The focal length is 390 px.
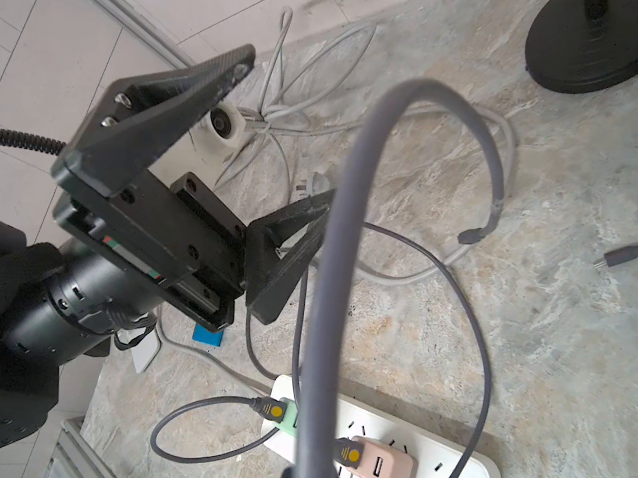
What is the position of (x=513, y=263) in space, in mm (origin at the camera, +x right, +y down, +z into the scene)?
(171, 21, 353)

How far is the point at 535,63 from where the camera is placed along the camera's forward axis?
39.2cm

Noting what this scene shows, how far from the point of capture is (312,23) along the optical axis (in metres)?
0.646

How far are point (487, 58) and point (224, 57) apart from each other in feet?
1.221

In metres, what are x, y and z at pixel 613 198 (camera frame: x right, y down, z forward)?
(0.236, -0.029, 0.327)

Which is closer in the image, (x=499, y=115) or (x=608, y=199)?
(x=608, y=199)

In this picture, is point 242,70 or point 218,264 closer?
point 242,70

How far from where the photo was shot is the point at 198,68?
0.172 metres

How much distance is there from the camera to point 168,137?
163 millimetres

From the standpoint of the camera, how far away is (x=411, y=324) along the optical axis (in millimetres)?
390

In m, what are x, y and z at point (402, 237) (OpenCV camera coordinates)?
(0.089, 0.000, 0.429)

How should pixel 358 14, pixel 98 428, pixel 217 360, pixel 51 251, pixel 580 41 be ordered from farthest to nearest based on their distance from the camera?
pixel 98 428 → pixel 358 14 → pixel 217 360 → pixel 580 41 → pixel 51 251

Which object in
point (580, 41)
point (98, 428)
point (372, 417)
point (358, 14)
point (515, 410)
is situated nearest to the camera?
point (515, 410)

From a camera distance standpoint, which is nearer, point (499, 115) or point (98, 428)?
point (499, 115)

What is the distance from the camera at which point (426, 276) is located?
0.396 metres

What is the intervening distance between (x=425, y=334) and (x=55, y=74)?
748 mm

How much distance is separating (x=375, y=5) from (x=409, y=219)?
0.326 m

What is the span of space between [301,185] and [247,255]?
30.0 cm

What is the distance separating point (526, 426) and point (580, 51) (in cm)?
30.8

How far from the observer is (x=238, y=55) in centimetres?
16.4

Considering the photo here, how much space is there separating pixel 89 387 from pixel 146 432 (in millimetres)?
272

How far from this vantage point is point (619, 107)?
0.349 metres

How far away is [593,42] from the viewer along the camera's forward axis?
36.5 centimetres
